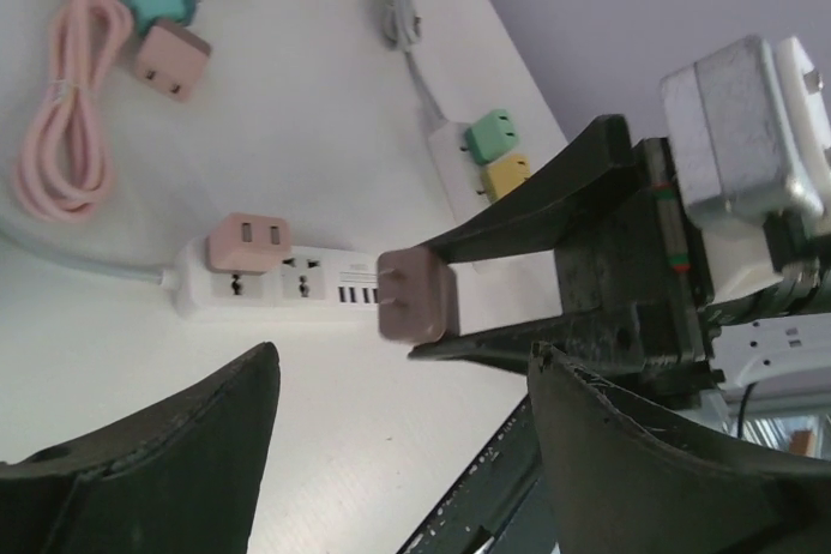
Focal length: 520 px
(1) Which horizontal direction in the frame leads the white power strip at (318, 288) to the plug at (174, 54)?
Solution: left
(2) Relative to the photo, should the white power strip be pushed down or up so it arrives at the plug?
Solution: up
